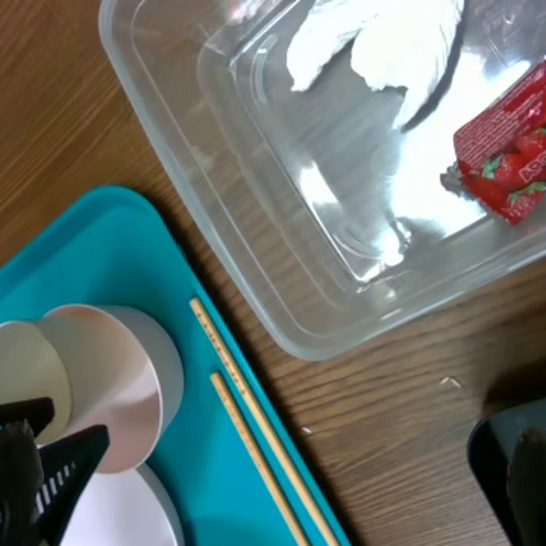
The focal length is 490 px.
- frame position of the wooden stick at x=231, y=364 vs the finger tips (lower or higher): Higher.
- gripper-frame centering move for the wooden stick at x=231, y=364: Left by 2.9 cm, then down by 12.4 cm.
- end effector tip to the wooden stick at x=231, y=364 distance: 24.0 cm.
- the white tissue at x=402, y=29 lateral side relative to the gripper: Right.
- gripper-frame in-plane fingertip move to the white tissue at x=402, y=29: Right by 6.3 cm, then up by 7.9 cm.
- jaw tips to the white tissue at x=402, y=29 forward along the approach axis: 19.8 cm.
